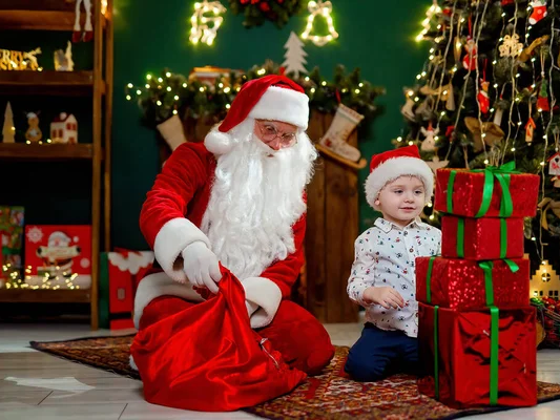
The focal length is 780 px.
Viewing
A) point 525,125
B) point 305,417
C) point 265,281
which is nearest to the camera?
point 305,417

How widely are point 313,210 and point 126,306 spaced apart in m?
1.09

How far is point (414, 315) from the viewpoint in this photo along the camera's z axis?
8.40 feet

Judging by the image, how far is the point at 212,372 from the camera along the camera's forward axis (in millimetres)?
2087

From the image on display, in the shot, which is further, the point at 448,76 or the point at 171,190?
the point at 448,76

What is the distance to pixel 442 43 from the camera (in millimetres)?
3914

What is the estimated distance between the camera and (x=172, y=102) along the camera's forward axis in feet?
13.4

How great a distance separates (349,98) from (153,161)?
3.83 ft

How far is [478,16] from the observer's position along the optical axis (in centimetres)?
375

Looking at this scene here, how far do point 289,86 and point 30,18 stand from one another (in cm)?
202

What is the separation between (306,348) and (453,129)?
163 centimetres

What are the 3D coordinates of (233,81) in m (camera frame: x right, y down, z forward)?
(-0.24, -0.67, 4.07)

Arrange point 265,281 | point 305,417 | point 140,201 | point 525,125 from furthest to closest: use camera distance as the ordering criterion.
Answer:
point 140,201
point 525,125
point 265,281
point 305,417

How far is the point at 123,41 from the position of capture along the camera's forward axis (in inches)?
176

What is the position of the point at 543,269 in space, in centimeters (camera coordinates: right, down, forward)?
(118, 27, 348)

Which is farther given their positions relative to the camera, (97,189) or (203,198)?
(97,189)

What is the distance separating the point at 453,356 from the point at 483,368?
0.09m

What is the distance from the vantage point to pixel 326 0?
4494 mm

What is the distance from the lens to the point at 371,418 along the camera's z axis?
1.91 meters

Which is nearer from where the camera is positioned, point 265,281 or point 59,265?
point 265,281

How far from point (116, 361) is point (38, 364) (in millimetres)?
279

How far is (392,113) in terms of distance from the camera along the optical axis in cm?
452

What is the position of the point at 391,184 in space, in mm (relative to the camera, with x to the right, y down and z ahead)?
(372, -86, 2605)
